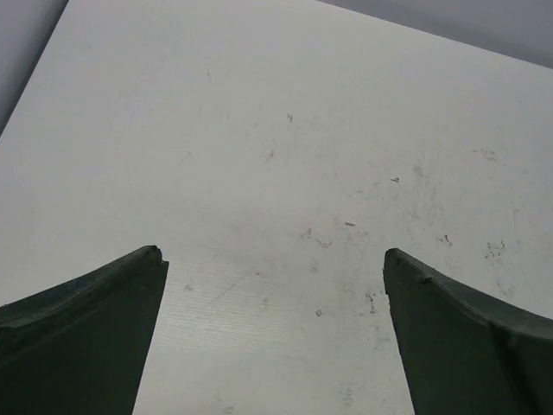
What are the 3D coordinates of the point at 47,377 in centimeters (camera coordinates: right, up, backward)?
(-4.8, -3.6, -7.8)

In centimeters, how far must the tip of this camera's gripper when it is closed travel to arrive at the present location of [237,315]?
24.7

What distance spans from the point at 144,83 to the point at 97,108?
0.210ft

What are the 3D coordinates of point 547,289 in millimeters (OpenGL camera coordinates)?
(339, -102, -454)

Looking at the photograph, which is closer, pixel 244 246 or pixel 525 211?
pixel 244 246

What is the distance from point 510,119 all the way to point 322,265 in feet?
1.272

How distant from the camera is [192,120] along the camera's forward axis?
1.480ft

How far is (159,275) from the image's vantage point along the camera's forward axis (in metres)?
0.143

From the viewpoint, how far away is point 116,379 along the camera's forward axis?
0.108 meters

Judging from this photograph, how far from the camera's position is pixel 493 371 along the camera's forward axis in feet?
0.222

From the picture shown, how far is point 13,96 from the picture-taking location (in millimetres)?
432

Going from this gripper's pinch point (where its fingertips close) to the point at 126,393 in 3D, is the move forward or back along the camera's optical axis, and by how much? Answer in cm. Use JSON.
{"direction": "back", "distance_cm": 3.5}

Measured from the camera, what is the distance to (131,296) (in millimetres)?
118

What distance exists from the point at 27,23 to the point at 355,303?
48.5 cm

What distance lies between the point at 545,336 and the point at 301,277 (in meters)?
0.346

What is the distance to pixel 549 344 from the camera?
2.15 inches

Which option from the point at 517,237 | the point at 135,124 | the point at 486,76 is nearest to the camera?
the point at 135,124

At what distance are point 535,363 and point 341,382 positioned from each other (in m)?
0.349

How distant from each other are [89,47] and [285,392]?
18.05 inches

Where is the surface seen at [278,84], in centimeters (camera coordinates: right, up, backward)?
(0.3, 16.3, -49.6)

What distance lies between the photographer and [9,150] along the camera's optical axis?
398mm

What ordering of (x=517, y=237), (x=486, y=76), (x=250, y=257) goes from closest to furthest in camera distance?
(x=250, y=257), (x=517, y=237), (x=486, y=76)

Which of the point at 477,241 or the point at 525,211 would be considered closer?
the point at 477,241

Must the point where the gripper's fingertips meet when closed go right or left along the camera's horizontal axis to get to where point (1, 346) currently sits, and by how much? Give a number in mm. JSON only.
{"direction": "left", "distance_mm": 47}

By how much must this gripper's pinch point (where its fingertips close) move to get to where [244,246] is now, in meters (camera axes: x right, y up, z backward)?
(-0.032, -0.024, -0.256)

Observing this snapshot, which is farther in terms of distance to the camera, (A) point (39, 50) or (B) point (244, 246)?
(A) point (39, 50)

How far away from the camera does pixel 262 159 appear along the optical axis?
44.9 centimetres
